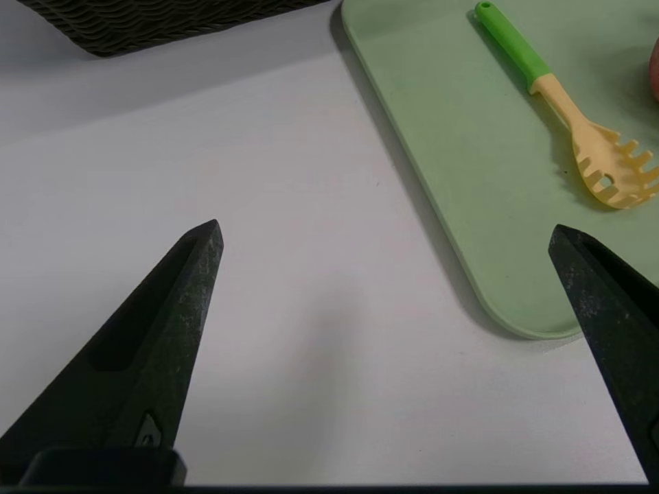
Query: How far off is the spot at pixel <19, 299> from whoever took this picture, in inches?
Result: 9.4 in
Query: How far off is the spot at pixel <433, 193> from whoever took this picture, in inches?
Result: 9.6 in
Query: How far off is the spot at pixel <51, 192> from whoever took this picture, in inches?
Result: 10.4 in
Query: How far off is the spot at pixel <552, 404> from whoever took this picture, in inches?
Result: 8.2 in
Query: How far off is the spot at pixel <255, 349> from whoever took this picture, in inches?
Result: 8.8 in
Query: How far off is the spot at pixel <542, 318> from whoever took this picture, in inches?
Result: 8.7 in
